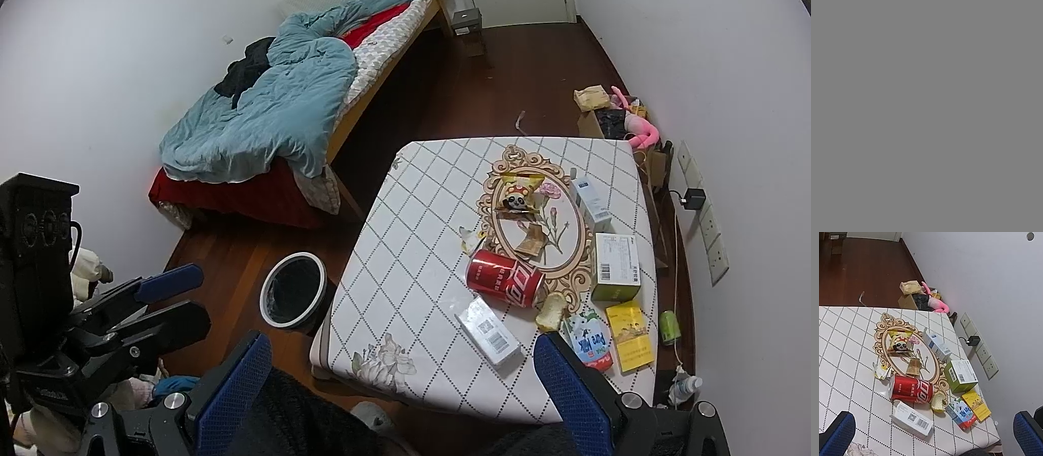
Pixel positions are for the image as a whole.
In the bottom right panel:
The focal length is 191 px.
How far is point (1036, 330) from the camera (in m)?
0.727
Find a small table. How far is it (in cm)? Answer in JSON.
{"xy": [833, 369], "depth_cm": 48.9}
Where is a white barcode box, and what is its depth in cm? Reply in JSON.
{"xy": [912, 419], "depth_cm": 45.1}
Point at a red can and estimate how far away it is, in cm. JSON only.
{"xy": [912, 389], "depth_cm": 47.6}
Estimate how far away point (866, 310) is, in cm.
68.3
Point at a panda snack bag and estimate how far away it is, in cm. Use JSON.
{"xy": [900, 343], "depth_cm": 58.5}
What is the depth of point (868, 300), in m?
1.385
